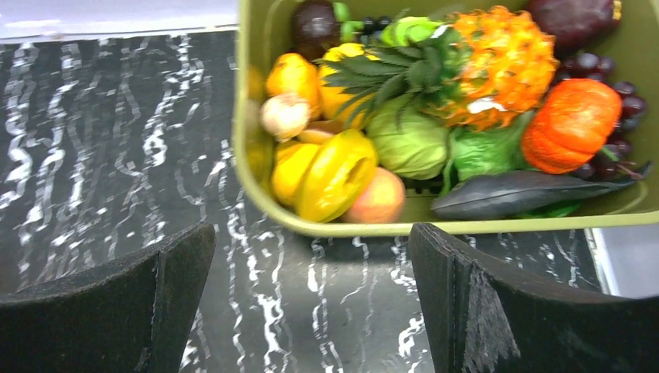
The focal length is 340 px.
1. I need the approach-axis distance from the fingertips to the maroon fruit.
243 millimeters
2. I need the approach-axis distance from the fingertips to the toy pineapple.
150 millimeters
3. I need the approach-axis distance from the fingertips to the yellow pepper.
113 millimeters
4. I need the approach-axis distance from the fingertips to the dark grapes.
160 millimeters
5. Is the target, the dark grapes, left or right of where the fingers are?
right
